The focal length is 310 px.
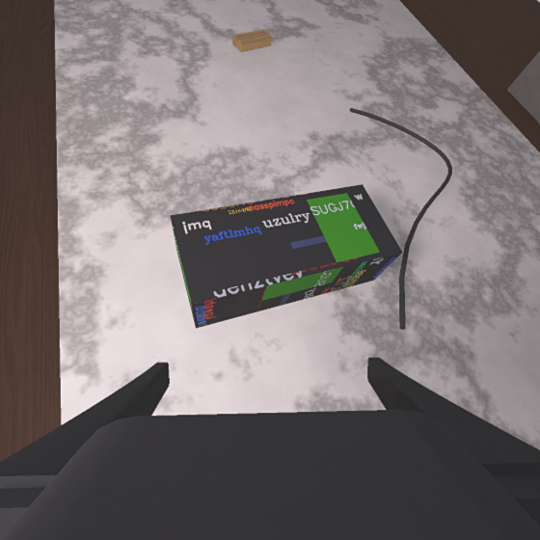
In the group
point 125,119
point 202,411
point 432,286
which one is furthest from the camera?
point 125,119

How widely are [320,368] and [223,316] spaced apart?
102 mm

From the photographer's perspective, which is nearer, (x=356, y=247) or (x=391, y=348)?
(x=356, y=247)

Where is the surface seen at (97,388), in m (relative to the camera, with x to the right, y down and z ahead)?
(-0.139, 0.095, 0.251)

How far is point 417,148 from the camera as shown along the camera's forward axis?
467mm

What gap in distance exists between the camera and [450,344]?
0.32 meters

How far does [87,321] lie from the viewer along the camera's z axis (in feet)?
0.90

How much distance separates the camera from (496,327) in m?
0.34

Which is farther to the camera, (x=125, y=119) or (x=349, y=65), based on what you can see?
(x=349, y=65)

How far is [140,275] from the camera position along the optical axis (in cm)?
30.2

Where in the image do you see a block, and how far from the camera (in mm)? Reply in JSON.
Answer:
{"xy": [252, 40], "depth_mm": 508}

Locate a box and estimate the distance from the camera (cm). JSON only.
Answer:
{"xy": [280, 251], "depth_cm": 26.7}

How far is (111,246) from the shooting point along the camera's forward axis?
0.31m

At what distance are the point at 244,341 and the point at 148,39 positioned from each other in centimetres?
50.3

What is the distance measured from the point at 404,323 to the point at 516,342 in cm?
13.1

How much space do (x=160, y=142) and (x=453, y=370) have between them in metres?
0.42

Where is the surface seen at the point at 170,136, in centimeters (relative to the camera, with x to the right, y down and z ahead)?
(-12.7, -17.0, 39.6)

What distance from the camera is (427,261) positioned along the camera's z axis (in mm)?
367

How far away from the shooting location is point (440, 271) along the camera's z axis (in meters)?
0.36
